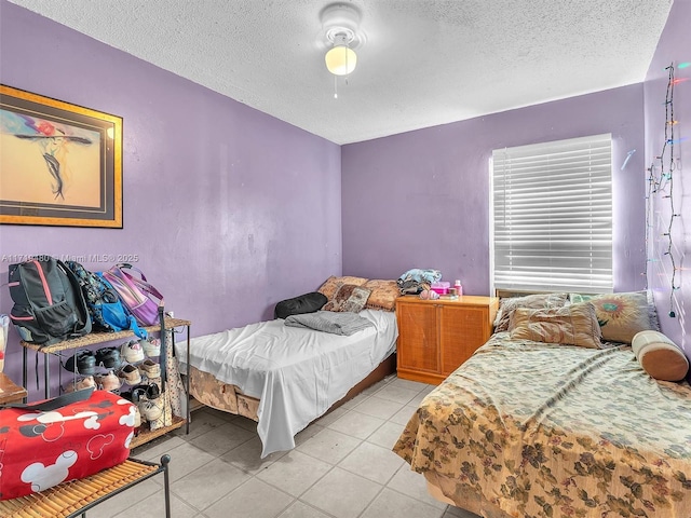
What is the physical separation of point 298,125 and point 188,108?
133 cm

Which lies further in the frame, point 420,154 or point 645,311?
point 420,154

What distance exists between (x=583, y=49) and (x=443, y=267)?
87.2 inches

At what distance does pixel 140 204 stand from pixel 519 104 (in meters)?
3.39

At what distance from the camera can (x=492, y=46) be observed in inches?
95.0

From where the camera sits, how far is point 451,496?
162 cm

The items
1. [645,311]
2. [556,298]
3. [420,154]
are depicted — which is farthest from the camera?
[420,154]

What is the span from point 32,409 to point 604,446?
1933 millimetres

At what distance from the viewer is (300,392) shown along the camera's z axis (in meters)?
2.32

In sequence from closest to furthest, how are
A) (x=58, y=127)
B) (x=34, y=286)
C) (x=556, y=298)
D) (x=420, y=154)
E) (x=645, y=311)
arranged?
(x=34, y=286) < (x=58, y=127) < (x=645, y=311) < (x=556, y=298) < (x=420, y=154)

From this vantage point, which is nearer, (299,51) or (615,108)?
(299,51)

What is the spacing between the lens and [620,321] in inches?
101

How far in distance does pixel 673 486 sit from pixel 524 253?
2.57m

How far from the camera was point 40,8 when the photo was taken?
79.3 inches

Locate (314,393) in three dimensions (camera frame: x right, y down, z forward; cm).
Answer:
(-21, 91, 243)

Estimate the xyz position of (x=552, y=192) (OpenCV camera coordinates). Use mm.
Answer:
(1939, -623, 3357)

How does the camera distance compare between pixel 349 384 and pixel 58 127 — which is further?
pixel 349 384

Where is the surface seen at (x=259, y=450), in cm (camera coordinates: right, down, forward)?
(-55, 123, 229)

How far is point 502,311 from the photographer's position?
3199mm

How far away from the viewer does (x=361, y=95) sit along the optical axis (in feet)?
10.4

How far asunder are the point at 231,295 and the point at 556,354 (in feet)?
8.44

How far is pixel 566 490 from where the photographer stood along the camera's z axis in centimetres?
131

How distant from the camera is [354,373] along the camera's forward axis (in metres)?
2.86
